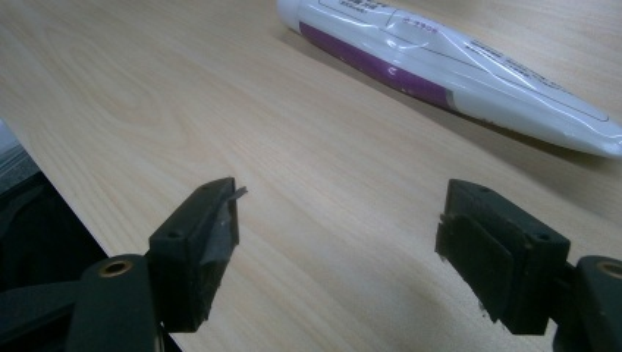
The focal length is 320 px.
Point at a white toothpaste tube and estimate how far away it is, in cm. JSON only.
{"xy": [424, 59], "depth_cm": 15.7}
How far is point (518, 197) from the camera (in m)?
0.14
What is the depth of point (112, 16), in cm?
25.7
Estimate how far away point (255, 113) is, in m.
0.18
